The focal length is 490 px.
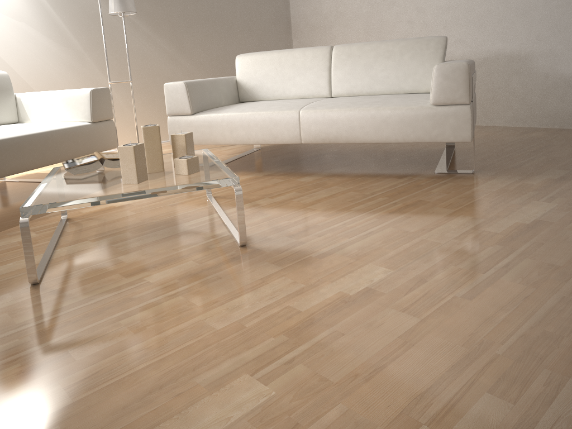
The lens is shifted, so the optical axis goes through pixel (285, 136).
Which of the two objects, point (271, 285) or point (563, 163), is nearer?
point (271, 285)

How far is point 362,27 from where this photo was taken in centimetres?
492

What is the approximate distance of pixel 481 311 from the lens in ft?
3.88

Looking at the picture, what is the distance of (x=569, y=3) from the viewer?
354 cm

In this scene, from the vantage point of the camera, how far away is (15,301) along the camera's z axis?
143cm

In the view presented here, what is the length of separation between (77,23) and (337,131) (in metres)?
2.61

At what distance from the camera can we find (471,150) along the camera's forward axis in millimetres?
3132

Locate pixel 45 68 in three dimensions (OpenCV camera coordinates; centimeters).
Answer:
(-191, -53, 389)

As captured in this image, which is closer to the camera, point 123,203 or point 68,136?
point 123,203

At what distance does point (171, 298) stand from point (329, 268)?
1.56 ft

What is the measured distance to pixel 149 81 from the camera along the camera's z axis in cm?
450

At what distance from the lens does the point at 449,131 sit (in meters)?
2.40

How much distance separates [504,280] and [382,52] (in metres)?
2.00

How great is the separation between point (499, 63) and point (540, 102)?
17.8 inches

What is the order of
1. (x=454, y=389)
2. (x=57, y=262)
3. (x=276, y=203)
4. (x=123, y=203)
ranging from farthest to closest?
(x=123, y=203) > (x=276, y=203) > (x=57, y=262) > (x=454, y=389)

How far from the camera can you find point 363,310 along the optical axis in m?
1.23

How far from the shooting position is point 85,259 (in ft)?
5.68

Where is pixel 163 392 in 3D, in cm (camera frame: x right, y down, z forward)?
(-24, 51, 97)

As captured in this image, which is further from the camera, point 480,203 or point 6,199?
point 6,199

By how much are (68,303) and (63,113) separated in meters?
1.88

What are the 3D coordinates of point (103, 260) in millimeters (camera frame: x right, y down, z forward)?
(-638, 434, 1707)

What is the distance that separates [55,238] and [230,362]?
1.22m

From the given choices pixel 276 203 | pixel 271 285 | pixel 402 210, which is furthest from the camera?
pixel 276 203
